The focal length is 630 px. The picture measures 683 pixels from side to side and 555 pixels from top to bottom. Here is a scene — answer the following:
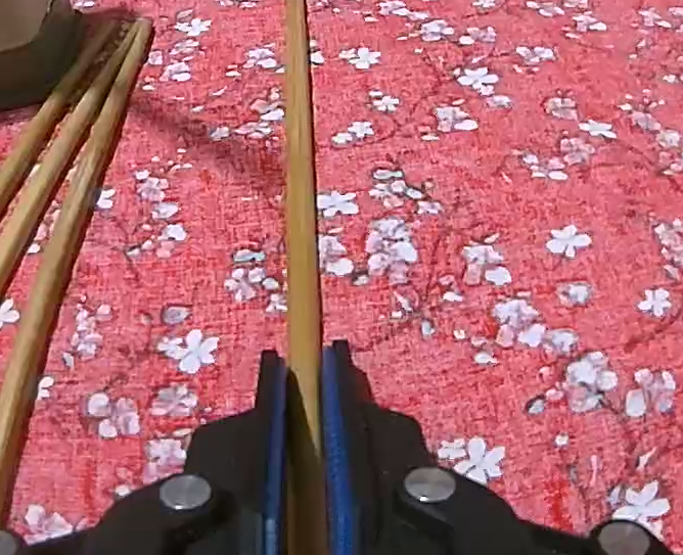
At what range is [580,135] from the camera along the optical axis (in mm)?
165

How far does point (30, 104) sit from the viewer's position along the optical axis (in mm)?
199

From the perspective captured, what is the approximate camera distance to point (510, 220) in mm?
151

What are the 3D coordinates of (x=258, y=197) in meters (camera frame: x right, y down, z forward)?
(-0.022, -0.021, 0.162)

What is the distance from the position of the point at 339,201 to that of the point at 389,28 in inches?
3.13

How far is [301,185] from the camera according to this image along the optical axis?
0.516 ft

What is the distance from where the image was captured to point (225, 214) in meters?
0.160

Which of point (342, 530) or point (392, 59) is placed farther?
point (392, 59)

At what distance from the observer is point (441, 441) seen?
12.2cm

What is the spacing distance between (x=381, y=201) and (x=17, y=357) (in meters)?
0.098

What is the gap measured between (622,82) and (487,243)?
8.1cm

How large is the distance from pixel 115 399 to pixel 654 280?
127mm

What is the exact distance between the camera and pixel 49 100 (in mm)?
191

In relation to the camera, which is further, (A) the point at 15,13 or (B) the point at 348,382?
(A) the point at 15,13

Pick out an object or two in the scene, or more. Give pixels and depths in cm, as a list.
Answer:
- darker wooden chopstick (300, 164): 16.2 cm

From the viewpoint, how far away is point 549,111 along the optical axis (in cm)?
17.2

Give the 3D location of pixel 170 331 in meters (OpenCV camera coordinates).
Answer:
(-0.039, 0.013, 0.141)

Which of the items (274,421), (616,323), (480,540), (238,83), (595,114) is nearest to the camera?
(480,540)
